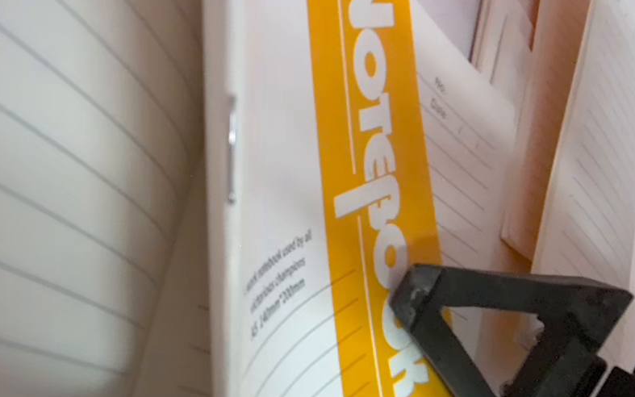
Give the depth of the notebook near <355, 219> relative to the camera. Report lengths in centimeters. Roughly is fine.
About 16 cm from the camera.

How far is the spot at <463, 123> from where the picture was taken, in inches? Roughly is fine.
It's about 9 in away.

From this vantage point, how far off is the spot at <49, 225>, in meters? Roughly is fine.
The camera is 0.09 m from the spot at <49, 225>.

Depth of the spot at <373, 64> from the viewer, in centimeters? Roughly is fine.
17 cm, roughly.

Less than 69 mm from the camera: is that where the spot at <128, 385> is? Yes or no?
No

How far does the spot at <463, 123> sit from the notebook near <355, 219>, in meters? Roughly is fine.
Around 0.08 m, point to point.

